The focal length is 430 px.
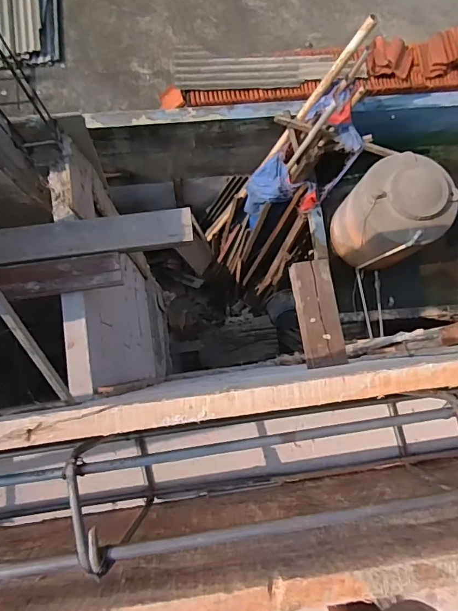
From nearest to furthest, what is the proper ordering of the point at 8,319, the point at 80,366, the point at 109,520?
the point at 109,520 → the point at 8,319 → the point at 80,366

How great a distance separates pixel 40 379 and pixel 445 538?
102.5cm

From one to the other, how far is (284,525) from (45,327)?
1340 millimetres

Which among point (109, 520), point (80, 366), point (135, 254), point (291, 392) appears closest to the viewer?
point (291, 392)

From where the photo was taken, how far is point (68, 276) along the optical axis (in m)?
1.433

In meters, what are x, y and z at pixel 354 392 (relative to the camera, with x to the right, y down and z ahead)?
(0.079, 0.054, 0.274)

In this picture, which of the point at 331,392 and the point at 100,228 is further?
the point at 100,228

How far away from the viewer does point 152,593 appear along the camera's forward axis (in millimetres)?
253

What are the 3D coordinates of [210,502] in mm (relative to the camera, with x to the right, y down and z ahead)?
(-16, 173, 383)

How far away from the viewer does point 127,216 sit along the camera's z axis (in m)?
1.428

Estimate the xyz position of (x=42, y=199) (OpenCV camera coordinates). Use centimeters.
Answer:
(-75.6, -42.9, 171.4)

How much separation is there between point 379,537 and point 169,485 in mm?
187

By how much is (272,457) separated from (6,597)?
0.225 meters

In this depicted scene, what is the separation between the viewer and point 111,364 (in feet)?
5.596

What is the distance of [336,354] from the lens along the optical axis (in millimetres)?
1386

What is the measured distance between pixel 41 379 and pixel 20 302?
427mm

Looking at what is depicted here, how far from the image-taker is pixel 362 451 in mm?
412

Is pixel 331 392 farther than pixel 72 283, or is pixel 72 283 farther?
pixel 72 283

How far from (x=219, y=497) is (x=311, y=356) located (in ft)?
3.455

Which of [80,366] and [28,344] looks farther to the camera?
[80,366]

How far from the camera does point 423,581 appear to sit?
25.3 centimetres

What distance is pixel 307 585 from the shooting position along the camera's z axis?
9.87 inches

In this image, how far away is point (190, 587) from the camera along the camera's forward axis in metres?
0.255
